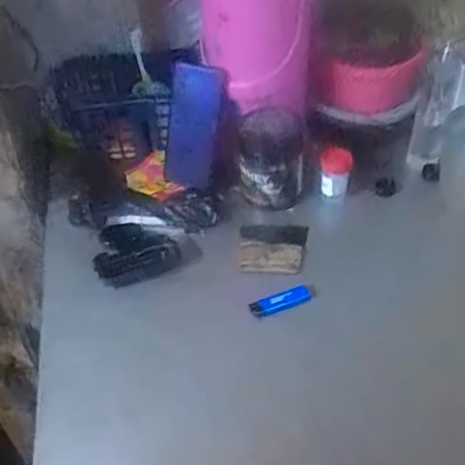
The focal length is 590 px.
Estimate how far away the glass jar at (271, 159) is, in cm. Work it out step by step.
Edge pixels: (273, 107), (269, 211)
True span ≈ 14.5 cm
Apparent span = √((273 - 269)² + (211 - 107)²) = 104 px
Distance = focal length × true span / apparent span = 590 × 14.5 / 104 = 82.3 cm
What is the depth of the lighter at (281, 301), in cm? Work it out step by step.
Edge pixels: (250, 313), (313, 289)
True span ≈ 8.3 cm
Apparent span = √((313 - 250)² + (313 - 289)²) = 67 px
Distance = focal length × true span / apparent span = 590 × 8.3 / 67 = 73.1 cm
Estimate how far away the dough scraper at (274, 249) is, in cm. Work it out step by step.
Edge pixels: (240, 249), (305, 249)
True span ≈ 8.7 cm
Apparent span = 305 - 240 = 65 px
Distance = focal length × true span / apparent span = 590 × 8.7 / 65 = 79.0 cm
